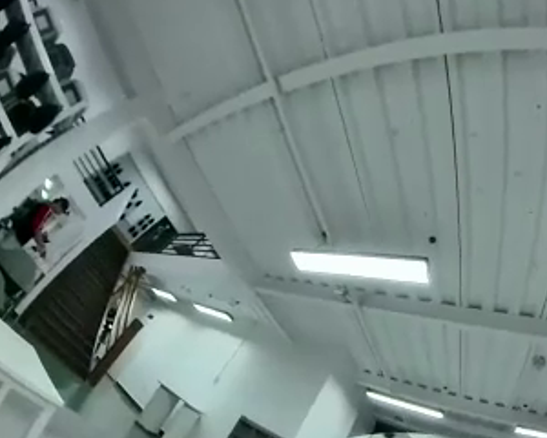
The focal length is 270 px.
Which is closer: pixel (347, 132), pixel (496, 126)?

pixel (496, 126)

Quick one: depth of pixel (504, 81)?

1.16 m

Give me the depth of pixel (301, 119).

2.22 m

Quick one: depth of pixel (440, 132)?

1.55 m

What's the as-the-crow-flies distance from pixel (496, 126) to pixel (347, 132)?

1.02 m

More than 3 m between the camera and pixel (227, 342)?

yes

